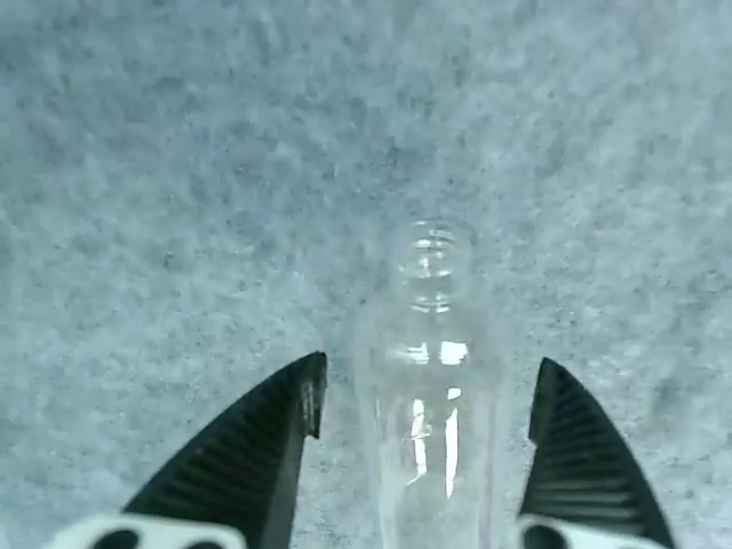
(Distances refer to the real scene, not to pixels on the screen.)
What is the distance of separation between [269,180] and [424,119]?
4.3cm

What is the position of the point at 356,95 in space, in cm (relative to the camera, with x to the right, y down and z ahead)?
(-0.5, -4.3, 12.3)

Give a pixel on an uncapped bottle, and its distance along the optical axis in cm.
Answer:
[432, 297], 14.9 cm

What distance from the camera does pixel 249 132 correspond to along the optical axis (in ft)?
0.426

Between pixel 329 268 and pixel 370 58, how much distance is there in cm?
5.7

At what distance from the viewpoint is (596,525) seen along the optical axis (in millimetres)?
79

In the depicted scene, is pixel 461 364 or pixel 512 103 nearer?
pixel 512 103

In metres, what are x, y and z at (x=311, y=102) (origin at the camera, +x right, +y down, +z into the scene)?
(-0.016, -0.042, 0.125)

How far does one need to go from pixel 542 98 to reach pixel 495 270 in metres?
0.047

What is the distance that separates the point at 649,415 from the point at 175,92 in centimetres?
16.7

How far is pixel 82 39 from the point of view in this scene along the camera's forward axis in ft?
0.401

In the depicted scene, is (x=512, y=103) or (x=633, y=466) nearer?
(x=633, y=466)

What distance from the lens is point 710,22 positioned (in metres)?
0.109

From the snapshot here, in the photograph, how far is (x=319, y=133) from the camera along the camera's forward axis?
128 millimetres

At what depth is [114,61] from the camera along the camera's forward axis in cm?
12.4

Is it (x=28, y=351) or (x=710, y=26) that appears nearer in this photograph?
(x=710, y=26)

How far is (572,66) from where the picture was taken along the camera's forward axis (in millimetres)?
116

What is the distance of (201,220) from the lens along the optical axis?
0.144m
